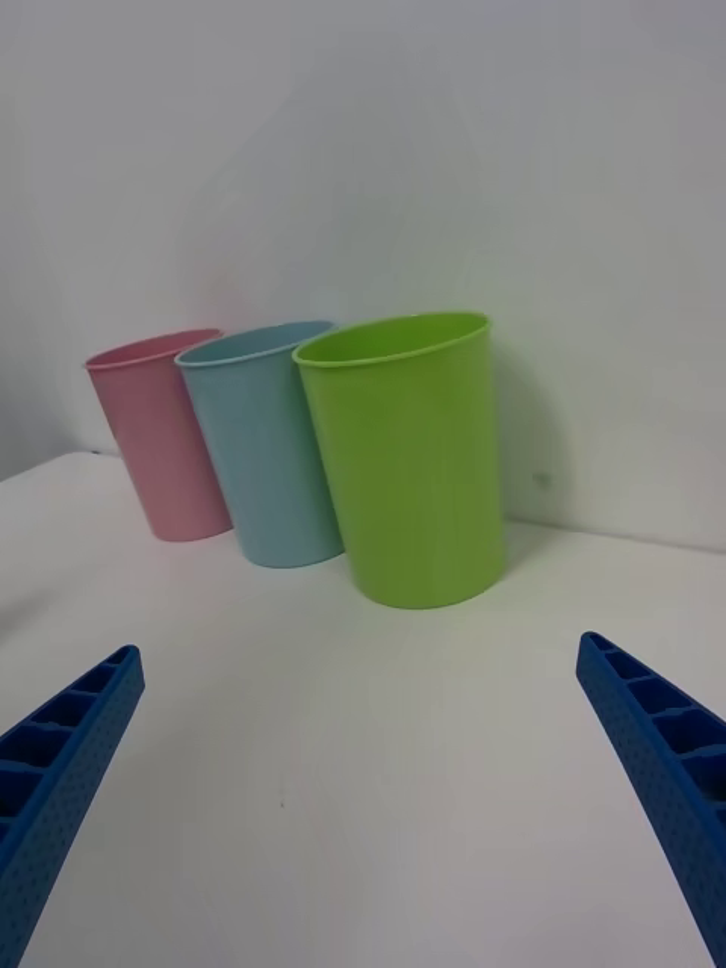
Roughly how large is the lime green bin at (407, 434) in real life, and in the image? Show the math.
Real size: about 26.7 cm
Edge pixels: (389, 320), (423, 607)
Size in the image = sqrt((423 - 389)^2 + (607 - 320)^2) = 289 px
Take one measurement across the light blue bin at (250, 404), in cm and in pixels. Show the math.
Real size: about 26.3 cm
Edge pixels: (252, 332), (301, 564)
Size in the image = sqrt((301 - 252)^2 + (564 - 332)^2) = 237 px
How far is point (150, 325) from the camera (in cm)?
83.2
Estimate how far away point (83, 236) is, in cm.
84.7
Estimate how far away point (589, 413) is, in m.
0.526
